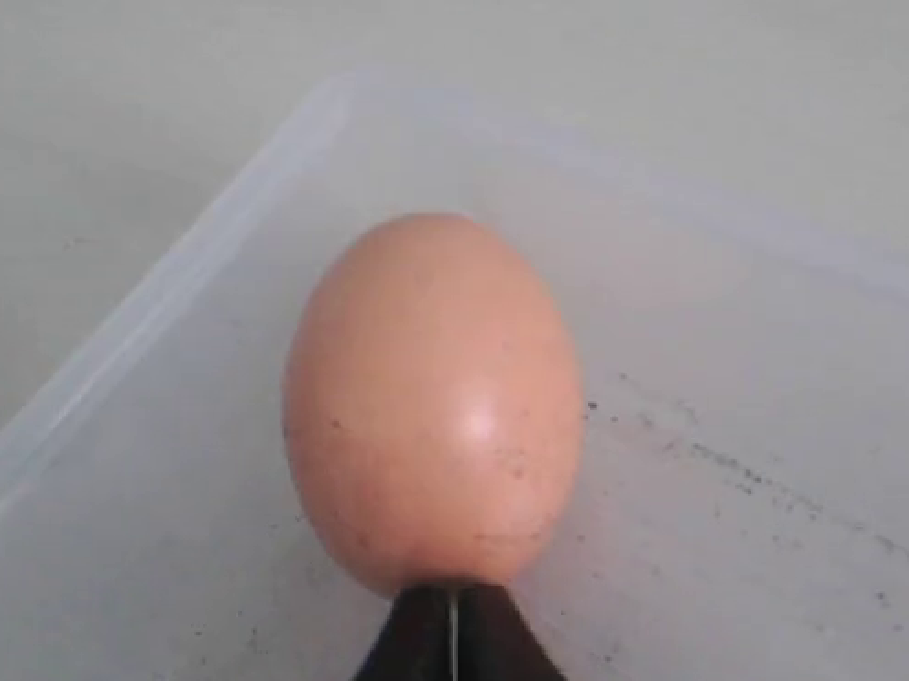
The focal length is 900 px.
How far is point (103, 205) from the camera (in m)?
0.219
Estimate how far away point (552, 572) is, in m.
0.152
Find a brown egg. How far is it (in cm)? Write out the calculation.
Pixel: (433, 389)
Opposite edges: (414, 217), (448, 580)
Size in pixels = sqrt((448 - 414)^2 + (580 - 217)^2) = 365 px
Actual size ≈ 5.2 cm
Distance = focal length * actual size / size in pixels = 900 * 5.2 / 365 = 12.8 cm
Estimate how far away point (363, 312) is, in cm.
12.2
